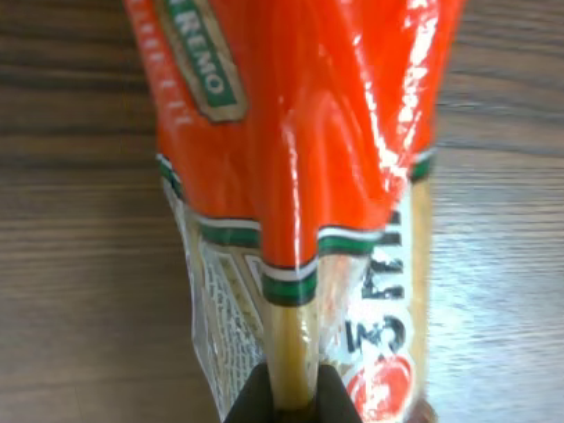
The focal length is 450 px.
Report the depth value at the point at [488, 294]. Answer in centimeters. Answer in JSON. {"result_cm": 15.5}
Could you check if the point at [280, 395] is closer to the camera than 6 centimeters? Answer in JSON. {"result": false}
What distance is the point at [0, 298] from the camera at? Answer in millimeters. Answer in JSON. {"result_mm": 125}
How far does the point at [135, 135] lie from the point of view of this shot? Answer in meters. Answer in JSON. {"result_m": 0.116}
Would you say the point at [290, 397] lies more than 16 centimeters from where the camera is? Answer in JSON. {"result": false}
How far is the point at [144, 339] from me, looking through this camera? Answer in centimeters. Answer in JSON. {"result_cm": 13.8}
